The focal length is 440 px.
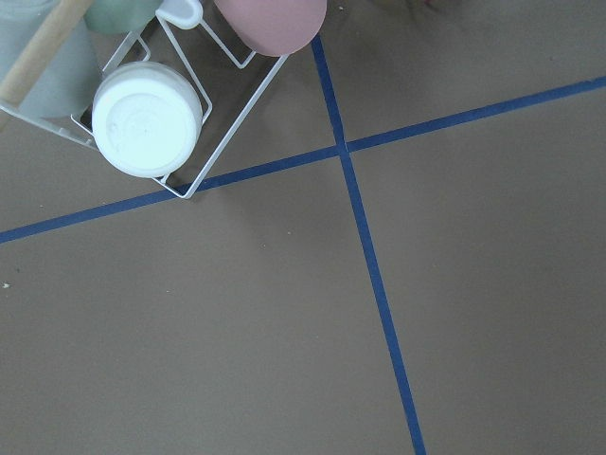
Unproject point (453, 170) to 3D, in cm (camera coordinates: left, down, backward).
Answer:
(-13.9, -5.6, -40.9)

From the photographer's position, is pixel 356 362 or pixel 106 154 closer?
pixel 106 154

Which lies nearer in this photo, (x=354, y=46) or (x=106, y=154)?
(x=106, y=154)

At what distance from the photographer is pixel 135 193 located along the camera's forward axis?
42.1cm

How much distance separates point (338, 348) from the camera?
16.32 inches

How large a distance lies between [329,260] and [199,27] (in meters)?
0.252

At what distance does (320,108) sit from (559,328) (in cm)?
30.1

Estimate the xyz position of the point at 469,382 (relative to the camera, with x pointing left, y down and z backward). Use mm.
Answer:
(-154, 142, -410)

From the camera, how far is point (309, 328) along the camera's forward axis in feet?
1.364

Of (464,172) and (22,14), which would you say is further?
(464,172)

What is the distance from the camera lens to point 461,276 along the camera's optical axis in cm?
41.0

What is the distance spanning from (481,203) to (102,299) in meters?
0.369

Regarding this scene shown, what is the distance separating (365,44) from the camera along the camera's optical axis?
41.1 cm

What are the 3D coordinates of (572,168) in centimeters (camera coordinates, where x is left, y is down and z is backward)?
(-24.8, -5.7, -40.4)

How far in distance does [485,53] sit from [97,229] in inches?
15.79

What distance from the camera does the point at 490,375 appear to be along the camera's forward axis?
1.342ft

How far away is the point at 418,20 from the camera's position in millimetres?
409

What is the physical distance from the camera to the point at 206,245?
41.9 centimetres

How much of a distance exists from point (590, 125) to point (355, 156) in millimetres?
217

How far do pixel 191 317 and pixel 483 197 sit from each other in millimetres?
296

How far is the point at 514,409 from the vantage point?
40.8cm
